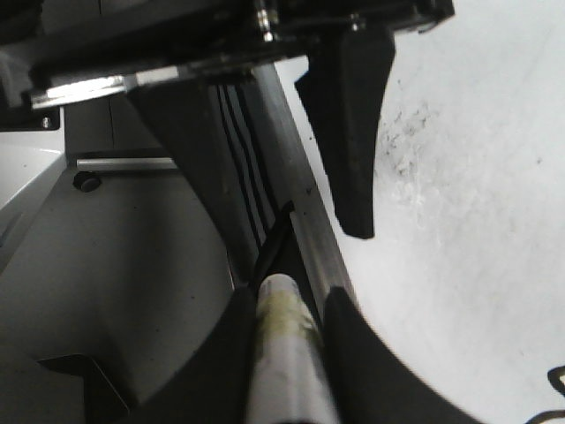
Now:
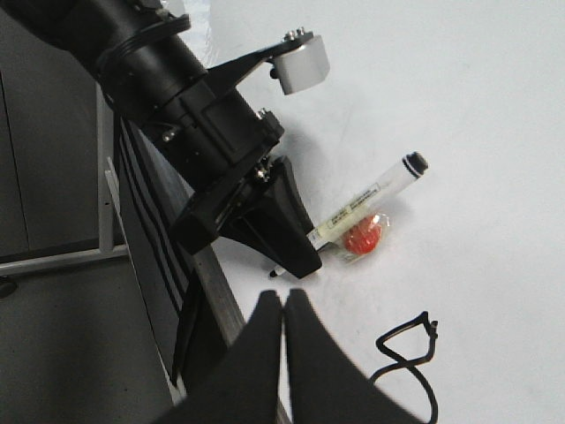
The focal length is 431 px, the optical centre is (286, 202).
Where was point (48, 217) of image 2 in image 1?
[133, 120]
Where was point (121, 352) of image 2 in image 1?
[191, 261]
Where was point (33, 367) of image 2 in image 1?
[110, 260]
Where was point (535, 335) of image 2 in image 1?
out of view
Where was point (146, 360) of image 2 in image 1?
[213, 273]
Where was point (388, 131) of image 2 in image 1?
out of view
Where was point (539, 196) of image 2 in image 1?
out of view
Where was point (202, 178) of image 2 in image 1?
moved
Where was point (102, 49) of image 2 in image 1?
moved
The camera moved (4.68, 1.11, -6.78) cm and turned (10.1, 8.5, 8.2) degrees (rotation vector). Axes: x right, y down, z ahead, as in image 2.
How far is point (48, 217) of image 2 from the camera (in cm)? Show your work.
Match in image 1: (133, 120)
Lens distortion: small
Corrected for the turn = (133, 120) rotated by (-10.1, -8.5, -8.2) degrees = (54, 222)
Parallax in x = 54 - 48 = 6 px, too small to triangulate
Depth: about 105.7 cm
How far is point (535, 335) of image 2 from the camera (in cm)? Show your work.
Match in image 1: out of view, so can't triangulate
Depth: about 22.8 cm
